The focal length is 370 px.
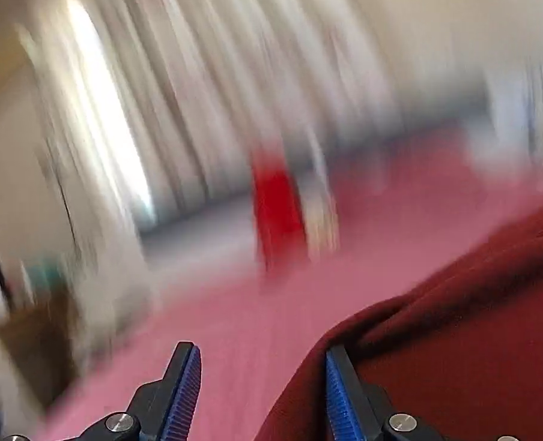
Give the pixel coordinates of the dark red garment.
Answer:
(527, 390)

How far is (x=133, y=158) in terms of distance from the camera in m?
1.76

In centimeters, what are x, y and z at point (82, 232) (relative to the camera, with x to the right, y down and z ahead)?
(-102.2, 4.9, 182.9)

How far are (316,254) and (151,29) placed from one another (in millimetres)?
1407

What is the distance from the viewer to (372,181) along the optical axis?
4.916 ft

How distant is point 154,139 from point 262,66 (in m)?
0.63

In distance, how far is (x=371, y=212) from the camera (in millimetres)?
1398

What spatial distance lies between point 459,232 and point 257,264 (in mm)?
742

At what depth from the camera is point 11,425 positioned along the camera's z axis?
0.96 metres

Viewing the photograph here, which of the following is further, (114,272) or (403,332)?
(114,272)

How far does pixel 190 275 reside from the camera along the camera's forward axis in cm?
165.0

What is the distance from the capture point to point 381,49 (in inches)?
60.92

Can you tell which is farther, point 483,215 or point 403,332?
point 483,215

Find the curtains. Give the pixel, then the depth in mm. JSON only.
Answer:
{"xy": [197, 30], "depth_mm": 1628}

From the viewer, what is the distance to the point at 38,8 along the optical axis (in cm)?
165.7

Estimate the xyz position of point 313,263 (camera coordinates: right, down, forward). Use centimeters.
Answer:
(12.5, 12.8, 109.6)

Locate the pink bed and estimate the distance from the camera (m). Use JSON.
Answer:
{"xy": [258, 329], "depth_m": 0.773}

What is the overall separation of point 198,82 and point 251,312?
1.22 metres

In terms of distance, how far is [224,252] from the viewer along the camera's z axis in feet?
5.72

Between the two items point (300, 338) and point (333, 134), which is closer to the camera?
point (300, 338)
